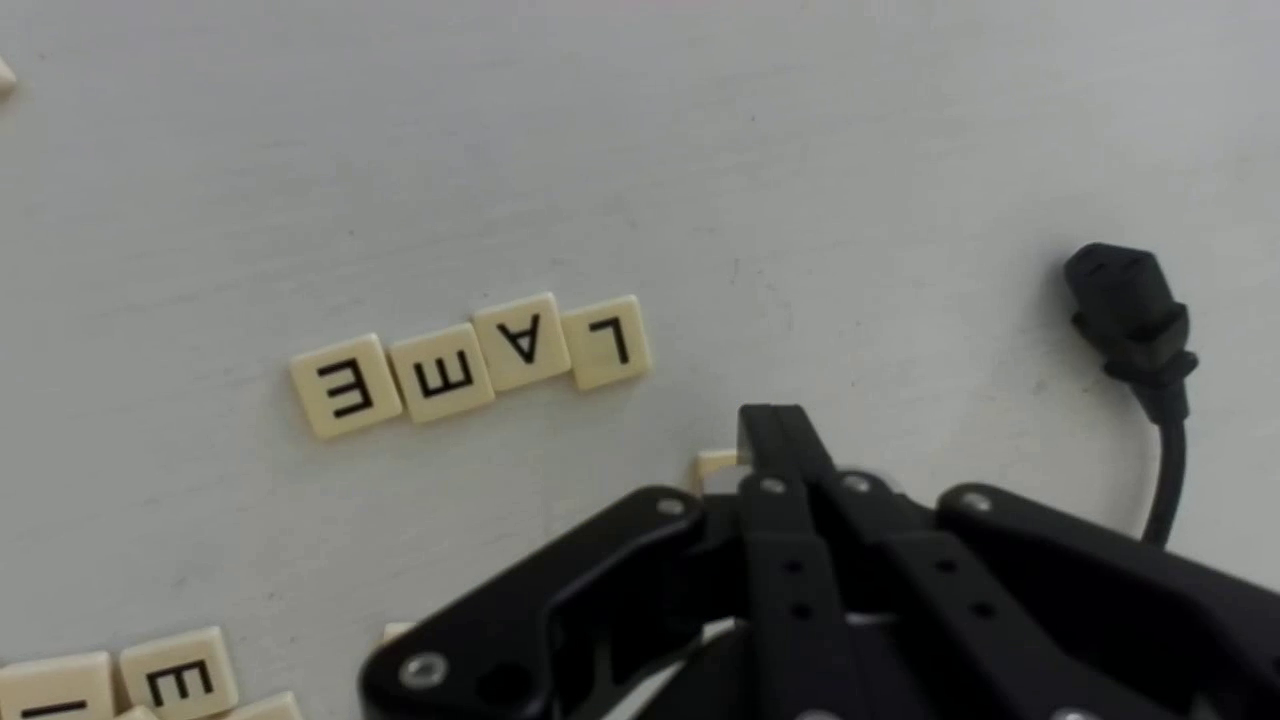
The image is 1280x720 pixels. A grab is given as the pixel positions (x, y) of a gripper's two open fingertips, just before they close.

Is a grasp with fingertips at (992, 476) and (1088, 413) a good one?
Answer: No

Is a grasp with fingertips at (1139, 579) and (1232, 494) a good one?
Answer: No

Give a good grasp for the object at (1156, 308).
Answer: [[1029, 390], [1191, 284]]

